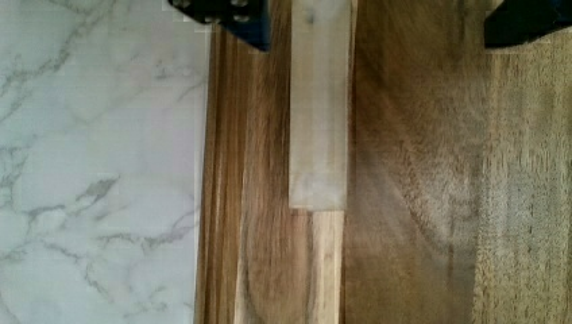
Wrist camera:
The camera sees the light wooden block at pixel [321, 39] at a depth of 8.7 in.
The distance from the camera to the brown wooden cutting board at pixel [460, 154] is 9.2 in.
